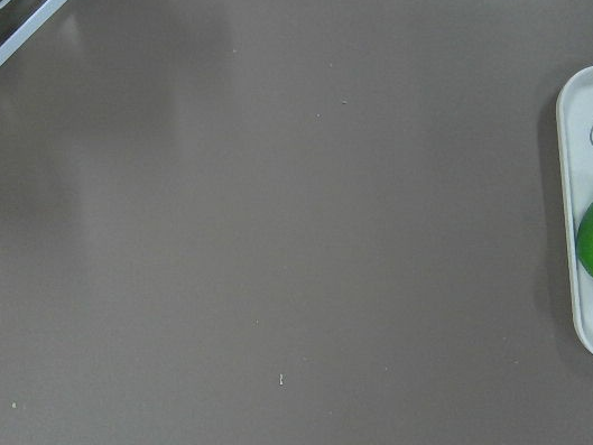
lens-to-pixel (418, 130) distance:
39.1 cm
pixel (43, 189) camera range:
37.1 cm
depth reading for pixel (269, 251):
37.9 cm
